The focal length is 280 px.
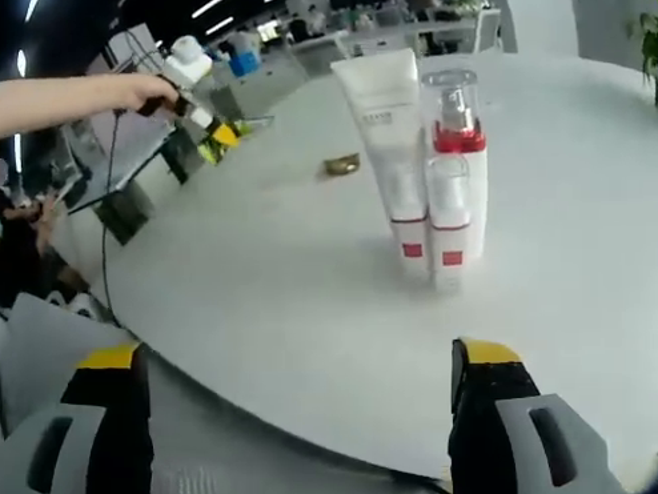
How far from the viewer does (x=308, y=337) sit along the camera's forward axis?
9.72 inches

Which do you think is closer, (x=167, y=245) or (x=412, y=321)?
(x=412, y=321)

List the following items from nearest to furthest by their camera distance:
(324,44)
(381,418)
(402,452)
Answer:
(402,452) < (381,418) < (324,44)

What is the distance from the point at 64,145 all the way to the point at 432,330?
1646 mm

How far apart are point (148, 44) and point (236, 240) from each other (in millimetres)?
4986

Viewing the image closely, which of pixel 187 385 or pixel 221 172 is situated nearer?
pixel 187 385

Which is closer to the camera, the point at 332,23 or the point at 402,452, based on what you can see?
the point at 402,452

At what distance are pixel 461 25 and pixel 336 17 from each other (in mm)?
3500

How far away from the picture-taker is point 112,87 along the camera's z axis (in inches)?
10.38

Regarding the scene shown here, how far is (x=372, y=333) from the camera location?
231 mm

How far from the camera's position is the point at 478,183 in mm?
177

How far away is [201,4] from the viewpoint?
10.817ft

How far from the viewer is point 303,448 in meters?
0.18

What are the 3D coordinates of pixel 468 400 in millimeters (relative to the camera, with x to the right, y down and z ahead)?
(44, 48, 71)

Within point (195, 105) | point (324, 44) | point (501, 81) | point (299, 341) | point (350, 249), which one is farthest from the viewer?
point (324, 44)

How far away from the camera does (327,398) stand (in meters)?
0.20

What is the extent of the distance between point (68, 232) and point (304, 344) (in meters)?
1.83

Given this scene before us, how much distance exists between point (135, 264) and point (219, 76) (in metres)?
3.18

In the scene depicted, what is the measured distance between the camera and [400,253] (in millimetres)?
221

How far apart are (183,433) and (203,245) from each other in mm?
287

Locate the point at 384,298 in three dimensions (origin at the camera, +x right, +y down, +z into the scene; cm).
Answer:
(5.1, 4.7, 25.1)

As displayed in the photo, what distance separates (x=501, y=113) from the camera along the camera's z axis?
16.23 inches

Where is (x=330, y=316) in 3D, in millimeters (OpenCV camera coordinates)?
(3, 64, 256)
